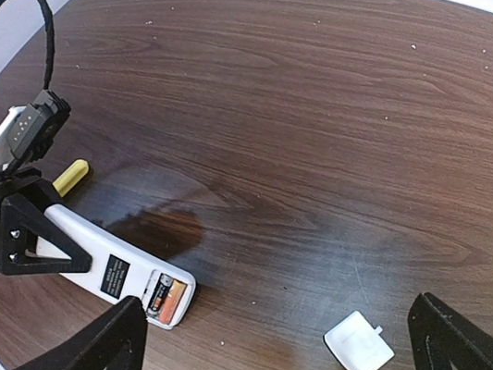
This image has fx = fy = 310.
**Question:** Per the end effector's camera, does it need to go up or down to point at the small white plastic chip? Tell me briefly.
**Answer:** Down, in its own frame.

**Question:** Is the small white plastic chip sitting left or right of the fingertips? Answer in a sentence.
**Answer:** For the small white plastic chip, it's right.

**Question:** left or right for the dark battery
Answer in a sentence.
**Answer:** Pretty sure it's left.

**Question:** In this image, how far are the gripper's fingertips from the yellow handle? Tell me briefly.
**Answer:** Around 30.5 cm, I'd say.

